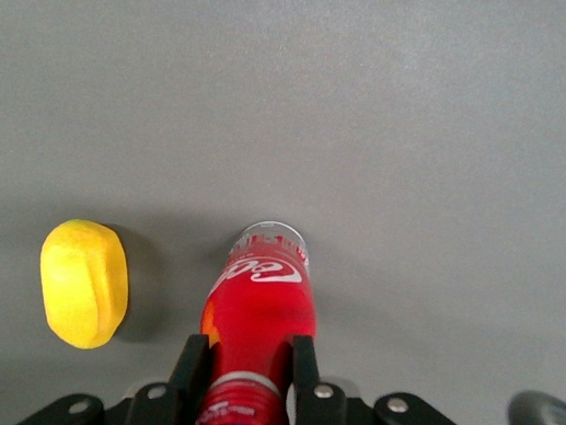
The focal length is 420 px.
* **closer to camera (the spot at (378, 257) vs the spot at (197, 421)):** The spot at (197, 421).
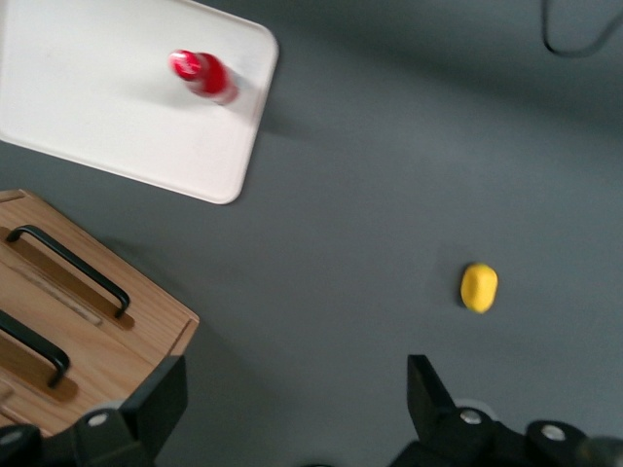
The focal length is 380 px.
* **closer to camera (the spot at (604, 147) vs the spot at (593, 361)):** The spot at (604, 147).
